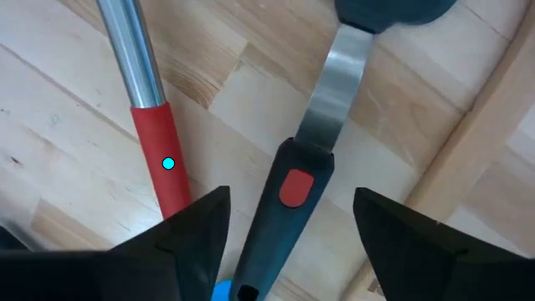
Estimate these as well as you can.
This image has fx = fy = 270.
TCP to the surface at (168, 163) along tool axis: 40 mm
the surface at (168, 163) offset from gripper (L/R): 64 mm to the left
